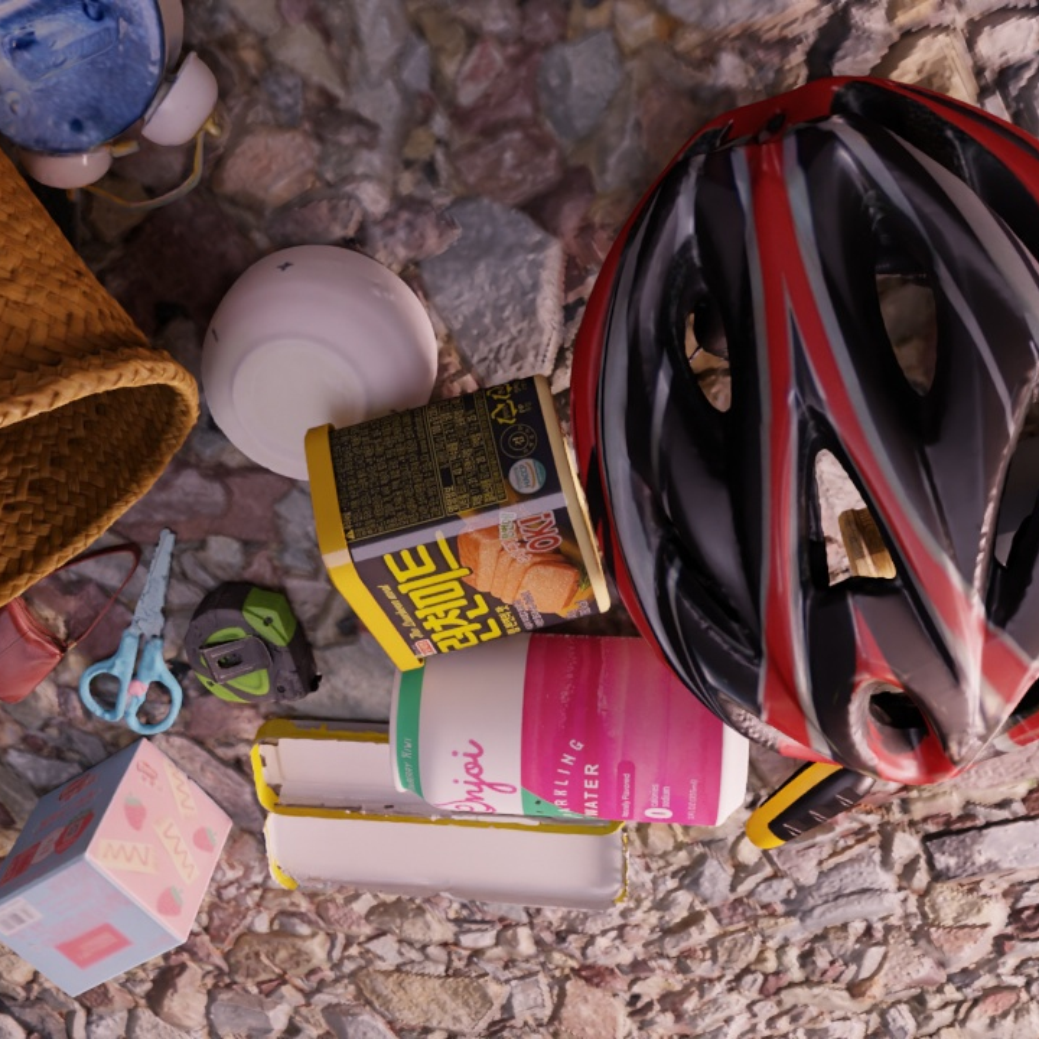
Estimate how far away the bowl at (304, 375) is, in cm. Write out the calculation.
Opposite edges: (213, 422), (414, 292)
Actual span parallel to the image plane ≈ 10.5 cm
Span in pixels = √((414 - 213)² + (422 - 292)²) = 239 px
Focal length ≈ 1320 px
Depth = focal length · actual span / span in pixels = 1320 · 10.5 / 239 = 58.0 cm
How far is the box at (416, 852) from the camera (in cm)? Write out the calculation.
Opposite edges: (256, 797), (623, 823)
Actual span parallel to the image plane ≈ 20.6 cm
Span in pixels = √((623 - 256)² + (823 - 797)²) = 368 px
Depth = focal length · actual span / span in pixels = 1320 · 20.6 / 368 = 73.9 cm
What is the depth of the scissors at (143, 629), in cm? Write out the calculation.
Opposite edges: (174, 535), (81, 703)
Actual span parallel to the image plane ≈ 10.2 cm
Span in pixels = √((174 - 81)² + (703 - 535)²) = 192 px
Depth = focal length · actual span / span in pixels = 1320 · 10.2 / 192 = 70.1 cm
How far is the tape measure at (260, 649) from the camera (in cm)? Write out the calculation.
Opposite edges: (183, 647), (312, 648)
Actual span parallel to the image plane ≈ 6.6 cm
Span in pixels = √((312 - 183)² + (648 - 647)²) = 129 px
Depth = focal length · actual span / span in pixels = 1320 · 6.6 / 129 = 67.5 cm
